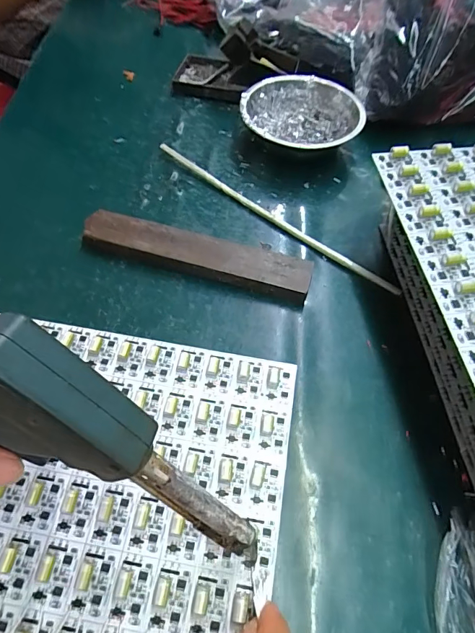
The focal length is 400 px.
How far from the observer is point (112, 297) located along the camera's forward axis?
346 mm

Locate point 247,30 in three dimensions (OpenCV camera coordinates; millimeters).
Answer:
(15, -411, 580)

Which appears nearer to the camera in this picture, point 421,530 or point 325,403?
point 421,530

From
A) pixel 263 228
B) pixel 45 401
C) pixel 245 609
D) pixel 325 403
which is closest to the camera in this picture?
pixel 45 401

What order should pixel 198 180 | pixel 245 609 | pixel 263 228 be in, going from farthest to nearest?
pixel 198 180, pixel 263 228, pixel 245 609

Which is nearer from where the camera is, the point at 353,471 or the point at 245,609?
the point at 245,609

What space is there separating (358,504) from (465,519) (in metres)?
0.066

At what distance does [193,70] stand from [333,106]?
0.800ft

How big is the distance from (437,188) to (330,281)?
11.0 cm

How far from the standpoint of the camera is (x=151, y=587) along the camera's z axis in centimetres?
23.4

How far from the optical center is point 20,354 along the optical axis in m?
0.150

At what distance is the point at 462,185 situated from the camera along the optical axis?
1.007 feet

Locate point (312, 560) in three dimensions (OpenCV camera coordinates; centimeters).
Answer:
(4.6, 14.9, 24.7)

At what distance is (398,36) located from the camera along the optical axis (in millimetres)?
419

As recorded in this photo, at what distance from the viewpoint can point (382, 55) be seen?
43.9 centimetres

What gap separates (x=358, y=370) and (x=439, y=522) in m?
0.110

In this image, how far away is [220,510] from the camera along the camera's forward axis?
0.674ft

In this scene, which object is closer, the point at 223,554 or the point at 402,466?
the point at 223,554

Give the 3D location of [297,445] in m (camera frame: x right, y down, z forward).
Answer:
(0.042, 0.091, 0.283)

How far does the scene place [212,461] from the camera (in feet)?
0.899

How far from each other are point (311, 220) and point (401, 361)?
168 mm

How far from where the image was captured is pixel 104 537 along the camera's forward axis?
0.246m

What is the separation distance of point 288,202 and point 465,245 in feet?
0.625
